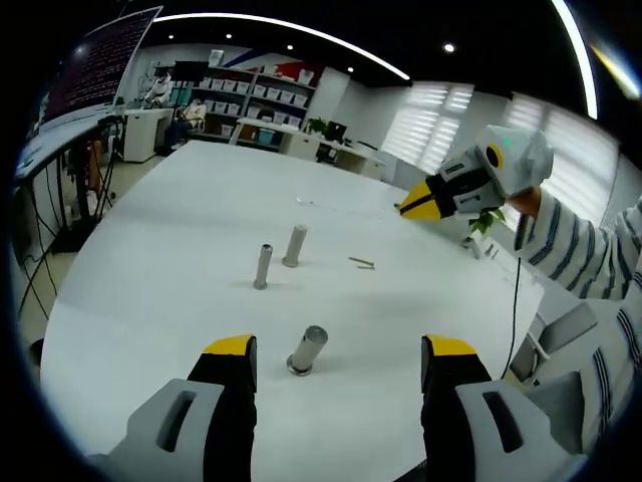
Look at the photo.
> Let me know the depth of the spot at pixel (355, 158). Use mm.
3321 mm
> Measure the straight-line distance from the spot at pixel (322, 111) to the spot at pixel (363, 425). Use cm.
563.7 cm
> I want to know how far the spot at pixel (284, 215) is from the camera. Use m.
0.456 m
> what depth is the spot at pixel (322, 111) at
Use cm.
455.6 cm
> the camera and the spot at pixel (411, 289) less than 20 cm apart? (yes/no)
no
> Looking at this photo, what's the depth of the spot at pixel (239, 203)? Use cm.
42.9 cm
